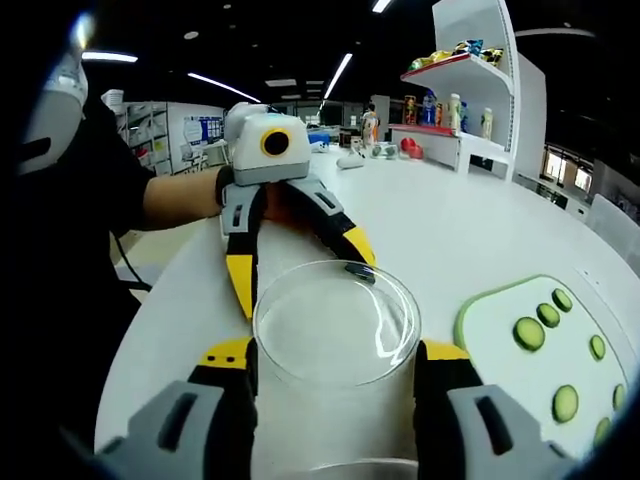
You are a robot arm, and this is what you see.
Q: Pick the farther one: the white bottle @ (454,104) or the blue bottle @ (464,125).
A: the blue bottle
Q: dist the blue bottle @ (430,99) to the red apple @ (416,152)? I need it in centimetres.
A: about 33.7cm
